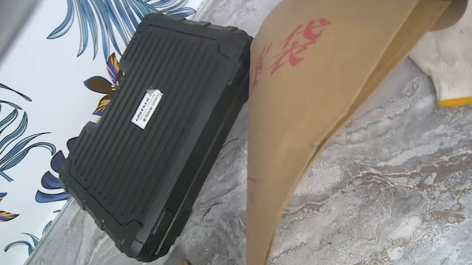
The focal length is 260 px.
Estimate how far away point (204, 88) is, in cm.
38.3
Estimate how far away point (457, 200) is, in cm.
28.6
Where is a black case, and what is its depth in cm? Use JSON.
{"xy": [134, 174], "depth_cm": 39.5}
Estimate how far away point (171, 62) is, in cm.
43.1
